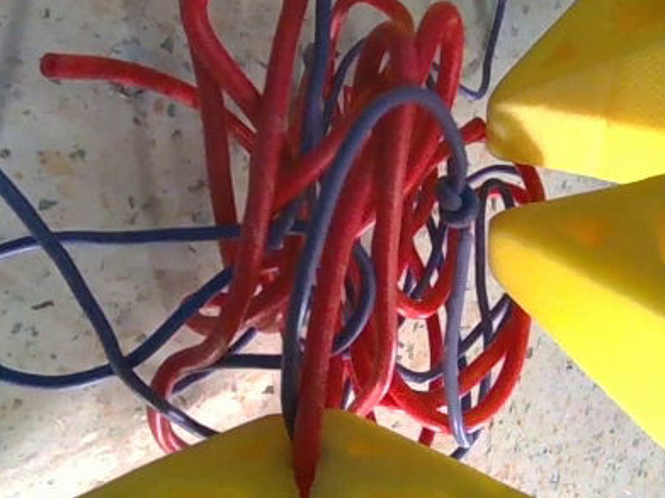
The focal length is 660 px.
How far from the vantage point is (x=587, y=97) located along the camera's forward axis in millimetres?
109

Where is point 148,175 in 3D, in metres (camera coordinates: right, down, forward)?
(-0.030, -0.012, 0.105)

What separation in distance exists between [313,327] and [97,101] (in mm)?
52

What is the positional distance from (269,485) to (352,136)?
38mm

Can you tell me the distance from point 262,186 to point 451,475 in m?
0.038

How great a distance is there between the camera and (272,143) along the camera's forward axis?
2.96 inches

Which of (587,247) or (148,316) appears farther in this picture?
(148,316)

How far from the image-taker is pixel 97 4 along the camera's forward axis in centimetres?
9.5

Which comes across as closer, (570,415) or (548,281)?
(548,281)

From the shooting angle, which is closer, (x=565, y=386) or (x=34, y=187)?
(x=34, y=187)

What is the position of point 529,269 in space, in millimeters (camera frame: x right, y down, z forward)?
(28, 3, 96)

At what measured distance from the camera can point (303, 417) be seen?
0.248 ft

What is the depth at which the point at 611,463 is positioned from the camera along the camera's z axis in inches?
9.33

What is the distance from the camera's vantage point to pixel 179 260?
0.111m

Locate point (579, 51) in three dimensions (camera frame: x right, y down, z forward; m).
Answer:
(0.040, -0.032, 0.108)

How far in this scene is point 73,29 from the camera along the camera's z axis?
93mm

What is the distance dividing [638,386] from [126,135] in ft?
0.269

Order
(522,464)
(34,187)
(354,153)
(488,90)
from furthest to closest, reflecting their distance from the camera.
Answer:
(522,464) → (488,90) → (34,187) → (354,153)

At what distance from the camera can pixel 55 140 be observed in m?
0.094

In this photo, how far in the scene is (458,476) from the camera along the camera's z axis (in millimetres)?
74

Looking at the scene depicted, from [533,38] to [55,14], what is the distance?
4.82 inches

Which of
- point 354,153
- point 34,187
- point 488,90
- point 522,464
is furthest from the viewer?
point 522,464

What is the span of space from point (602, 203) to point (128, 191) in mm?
70
